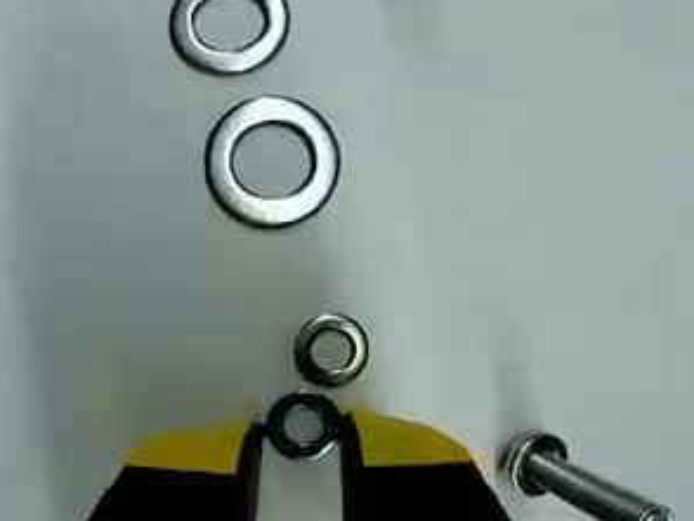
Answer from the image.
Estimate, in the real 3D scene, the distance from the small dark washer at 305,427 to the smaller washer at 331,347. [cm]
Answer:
About 2.3 centimeters
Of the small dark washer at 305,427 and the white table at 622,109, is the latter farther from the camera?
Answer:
Yes
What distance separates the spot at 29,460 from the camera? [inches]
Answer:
About 4.5 inches
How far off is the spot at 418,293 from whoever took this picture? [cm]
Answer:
About 13.5 centimeters
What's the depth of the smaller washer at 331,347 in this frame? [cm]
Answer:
About 12.9 centimeters
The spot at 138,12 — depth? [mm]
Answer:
About 128 millimeters
